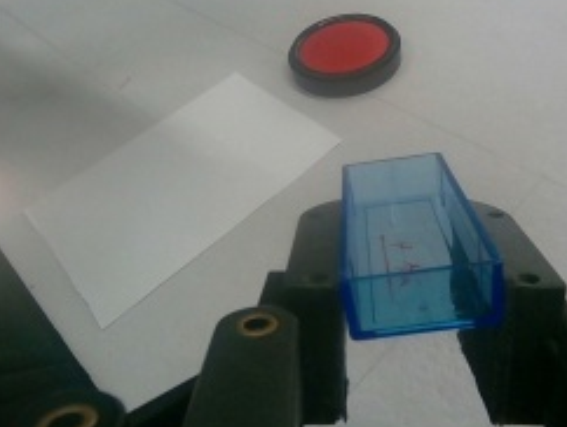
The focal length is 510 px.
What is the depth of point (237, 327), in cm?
7.1
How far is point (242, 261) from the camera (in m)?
0.236
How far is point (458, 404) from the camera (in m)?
0.182
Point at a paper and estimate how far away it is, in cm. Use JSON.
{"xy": [139, 212], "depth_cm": 26.6}
